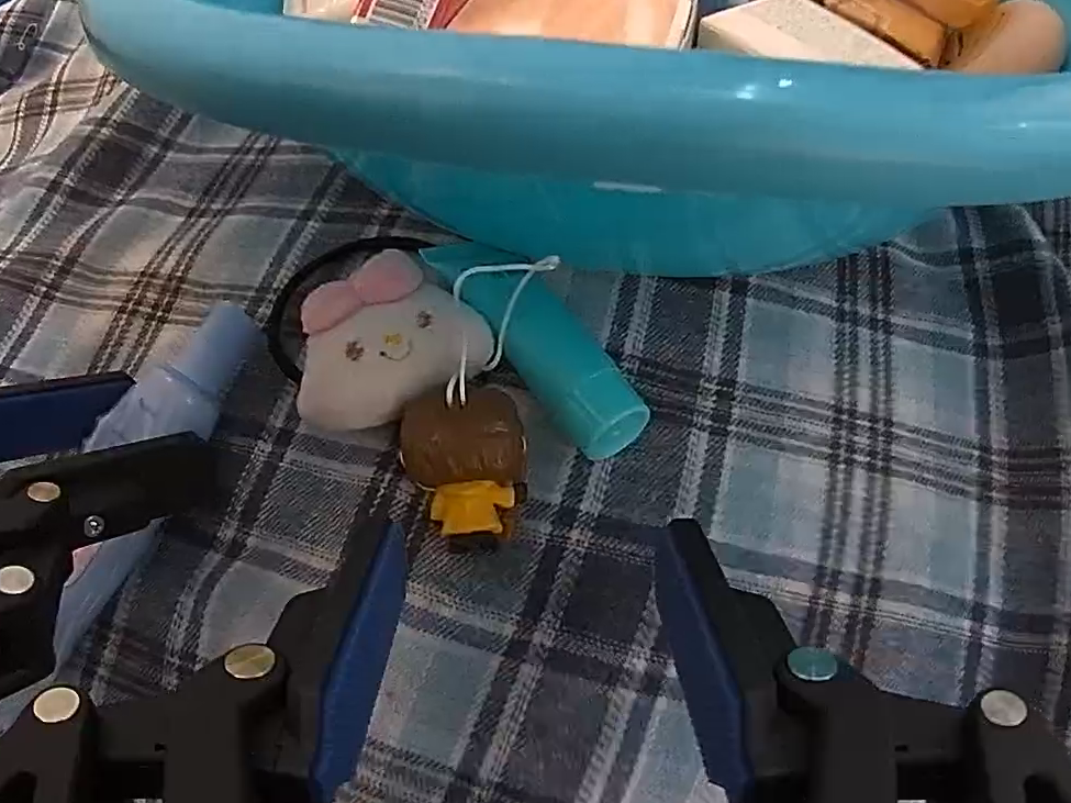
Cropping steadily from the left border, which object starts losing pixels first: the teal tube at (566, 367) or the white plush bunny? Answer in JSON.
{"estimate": "the white plush bunny"}
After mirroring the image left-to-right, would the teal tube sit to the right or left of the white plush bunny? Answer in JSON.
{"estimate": "left"}
